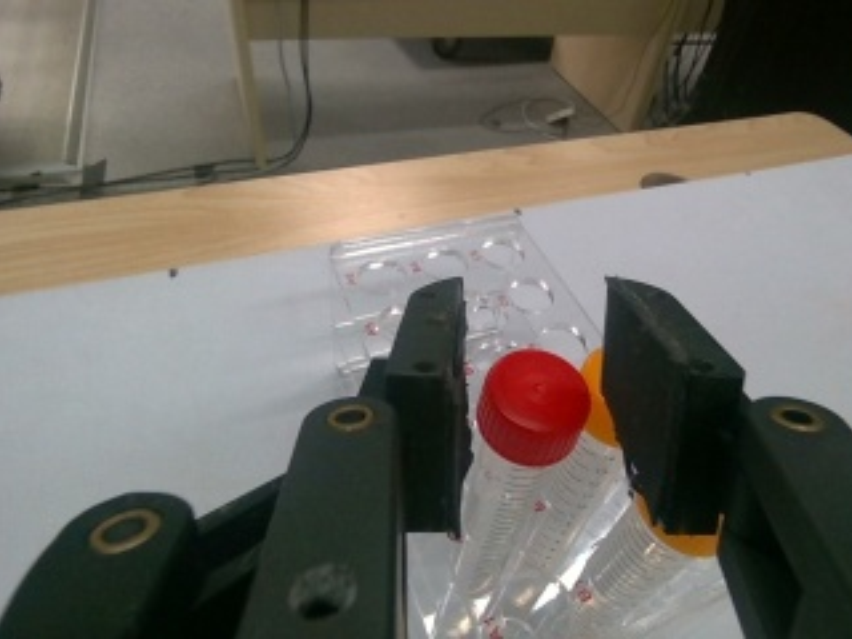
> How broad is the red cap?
17mm
